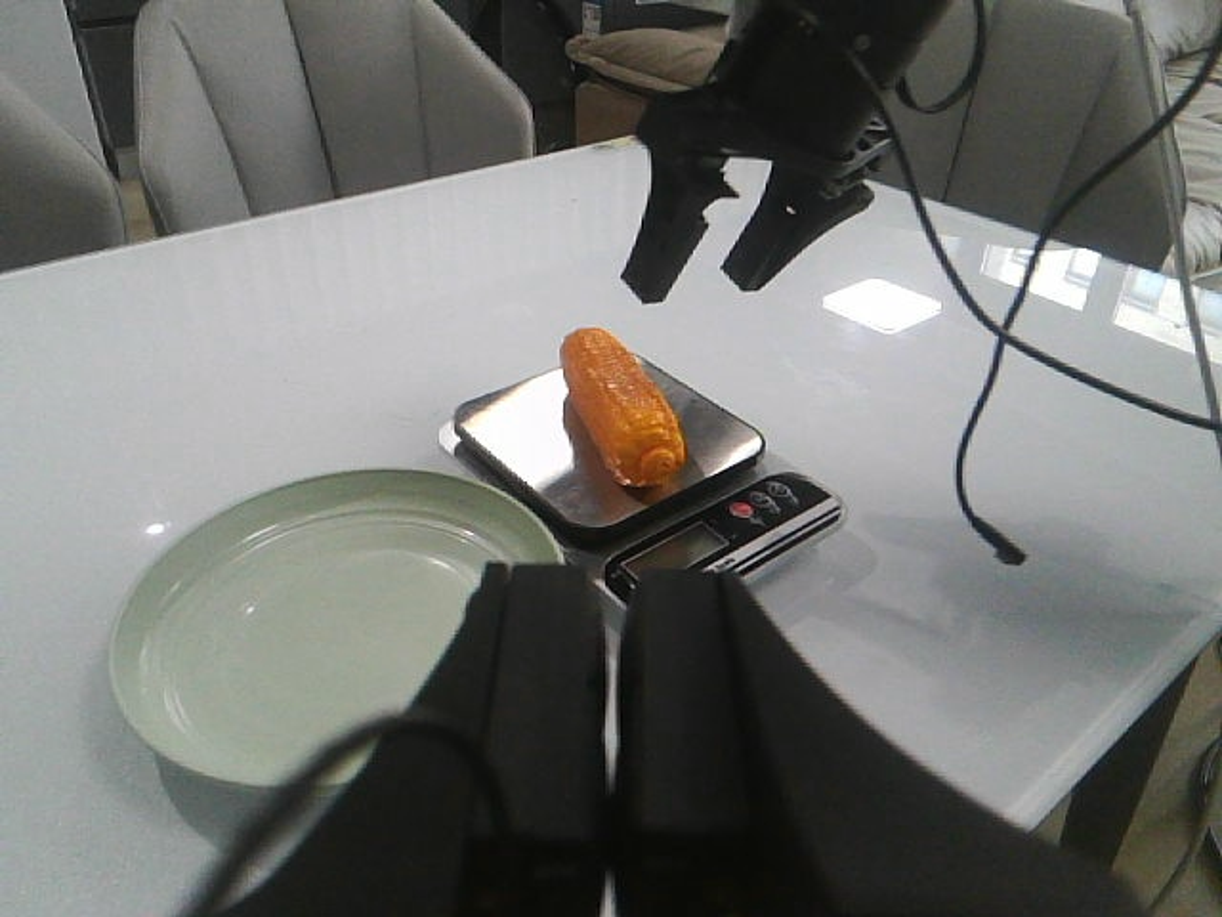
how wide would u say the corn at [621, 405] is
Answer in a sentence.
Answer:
The corn at [621, 405] has a width of 4.5 centimeters.
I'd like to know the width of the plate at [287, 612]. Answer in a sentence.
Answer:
The span of the plate at [287, 612] from edge to edge is 19.1 centimeters.
